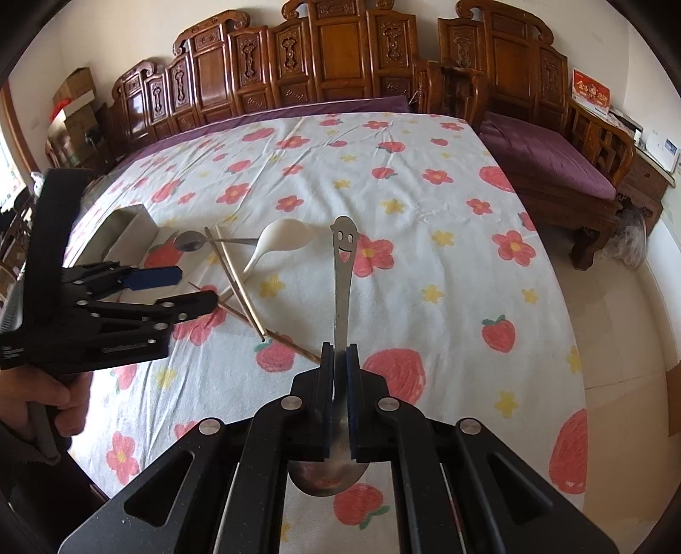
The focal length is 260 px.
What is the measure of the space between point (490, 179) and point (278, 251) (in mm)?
326

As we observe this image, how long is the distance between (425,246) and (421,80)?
796 mm

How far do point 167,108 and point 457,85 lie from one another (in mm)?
1572

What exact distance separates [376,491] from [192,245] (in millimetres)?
333

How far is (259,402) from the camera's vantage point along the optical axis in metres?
0.184

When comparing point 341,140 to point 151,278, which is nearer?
point 151,278

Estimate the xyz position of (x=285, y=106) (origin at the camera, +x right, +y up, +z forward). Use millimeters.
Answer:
(-266, 895, 1056)

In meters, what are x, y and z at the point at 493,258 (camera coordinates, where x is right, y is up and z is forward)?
(0.162, 0.030, 0.240)

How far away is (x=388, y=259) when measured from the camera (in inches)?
9.94

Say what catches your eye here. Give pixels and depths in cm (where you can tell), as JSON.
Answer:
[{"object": "purple-cushioned bench", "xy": [549, 158]}, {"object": "smiley-face handle", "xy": [341, 273], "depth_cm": 14.4}]

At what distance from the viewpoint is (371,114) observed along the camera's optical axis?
0.522 metres

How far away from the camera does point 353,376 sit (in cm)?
9.1

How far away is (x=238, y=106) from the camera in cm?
106.5

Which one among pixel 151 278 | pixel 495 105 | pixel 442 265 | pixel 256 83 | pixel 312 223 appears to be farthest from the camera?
pixel 256 83

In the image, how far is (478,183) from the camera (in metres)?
0.322

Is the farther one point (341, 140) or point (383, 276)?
point (341, 140)

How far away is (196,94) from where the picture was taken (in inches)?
39.78

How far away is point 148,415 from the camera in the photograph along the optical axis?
176 mm
